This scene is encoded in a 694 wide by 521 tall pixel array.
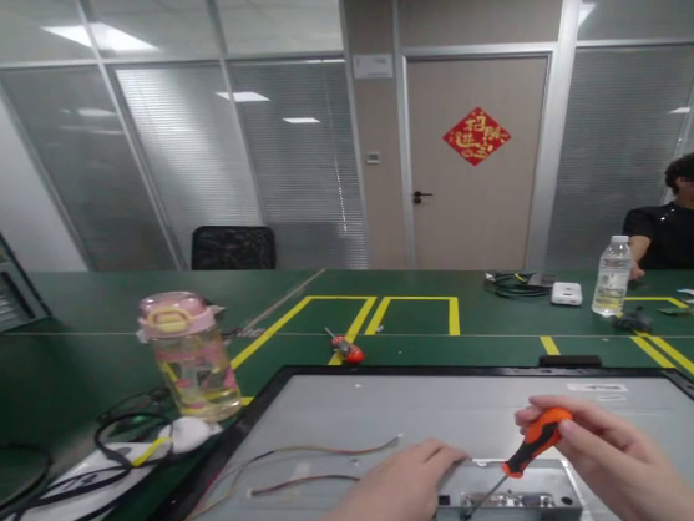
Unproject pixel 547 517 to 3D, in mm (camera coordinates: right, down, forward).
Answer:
(168, 289, 257)

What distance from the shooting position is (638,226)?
1372mm

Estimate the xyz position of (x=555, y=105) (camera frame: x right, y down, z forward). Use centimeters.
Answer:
(144.5, -139.9, 264.9)

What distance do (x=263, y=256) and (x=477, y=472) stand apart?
6.162 feet

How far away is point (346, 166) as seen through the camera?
3.21 m

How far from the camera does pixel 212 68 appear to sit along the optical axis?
123.36 inches

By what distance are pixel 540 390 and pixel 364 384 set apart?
0.25 metres

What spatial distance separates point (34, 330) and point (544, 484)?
4.095ft

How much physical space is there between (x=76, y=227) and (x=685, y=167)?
15.558 feet

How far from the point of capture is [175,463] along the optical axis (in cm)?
41.1

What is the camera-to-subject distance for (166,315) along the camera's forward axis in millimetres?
448

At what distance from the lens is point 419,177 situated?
3145 millimetres

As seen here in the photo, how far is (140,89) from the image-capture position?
11.256 ft

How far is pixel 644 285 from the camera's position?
972 millimetres

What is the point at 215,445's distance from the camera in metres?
0.44

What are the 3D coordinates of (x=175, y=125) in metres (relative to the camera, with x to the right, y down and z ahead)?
(-1.245, -1.328, 3.577)
